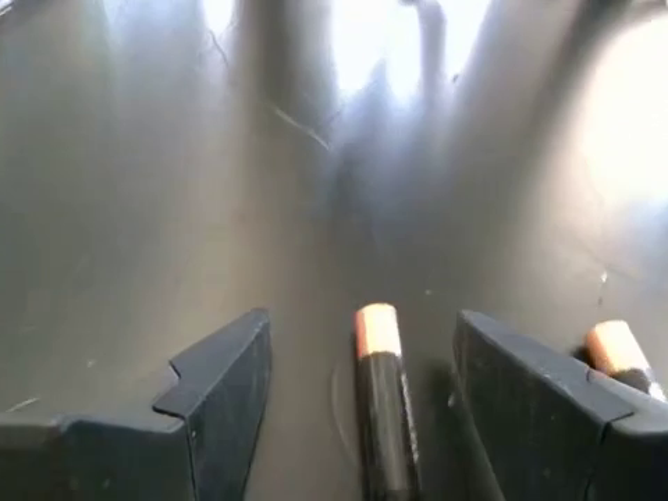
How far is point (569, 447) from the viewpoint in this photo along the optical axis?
0.207ft

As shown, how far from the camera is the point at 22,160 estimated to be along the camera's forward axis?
146 millimetres

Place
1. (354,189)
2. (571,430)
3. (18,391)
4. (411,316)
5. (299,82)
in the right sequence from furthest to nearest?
(299,82) > (354,189) > (411,316) > (18,391) > (571,430)

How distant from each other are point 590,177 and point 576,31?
167 millimetres

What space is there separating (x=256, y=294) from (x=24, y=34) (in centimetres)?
18.6

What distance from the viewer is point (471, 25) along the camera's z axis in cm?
27.3

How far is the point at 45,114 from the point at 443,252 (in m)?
0.15

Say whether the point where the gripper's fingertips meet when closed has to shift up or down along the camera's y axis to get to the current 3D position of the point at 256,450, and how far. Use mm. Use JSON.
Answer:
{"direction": "down", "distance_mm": 22}

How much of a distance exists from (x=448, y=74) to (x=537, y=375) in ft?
0.62

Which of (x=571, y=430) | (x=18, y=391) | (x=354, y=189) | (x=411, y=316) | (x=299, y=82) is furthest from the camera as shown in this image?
(x=299, y=82)

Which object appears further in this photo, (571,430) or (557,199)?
(557,199)

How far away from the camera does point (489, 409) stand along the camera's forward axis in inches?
3.40

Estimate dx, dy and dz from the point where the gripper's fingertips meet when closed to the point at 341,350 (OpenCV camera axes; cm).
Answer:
(-0.5, 0.5, 0.3)

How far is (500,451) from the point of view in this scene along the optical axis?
0.272ft

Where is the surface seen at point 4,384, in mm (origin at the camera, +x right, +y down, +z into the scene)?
(-73, 30, 96)

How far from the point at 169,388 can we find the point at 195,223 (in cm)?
7.9

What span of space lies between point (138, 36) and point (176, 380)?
203 mm

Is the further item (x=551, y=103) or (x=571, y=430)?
(x=551, y=103)

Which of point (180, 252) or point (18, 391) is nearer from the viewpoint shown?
point (18, 391)

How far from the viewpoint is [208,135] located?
16.8 cm

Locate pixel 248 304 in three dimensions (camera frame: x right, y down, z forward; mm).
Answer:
(-23, 14, 119)

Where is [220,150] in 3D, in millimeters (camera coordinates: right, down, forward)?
(-41, -36, 162)

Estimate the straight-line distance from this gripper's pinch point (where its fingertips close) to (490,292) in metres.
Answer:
0.04

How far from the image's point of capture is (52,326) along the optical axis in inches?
4.22

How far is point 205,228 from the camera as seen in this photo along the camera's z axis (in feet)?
0.44

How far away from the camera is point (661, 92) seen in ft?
0.80

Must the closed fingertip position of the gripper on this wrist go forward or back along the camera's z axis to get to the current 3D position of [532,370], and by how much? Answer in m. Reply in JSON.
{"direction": "back", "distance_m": 0.037}
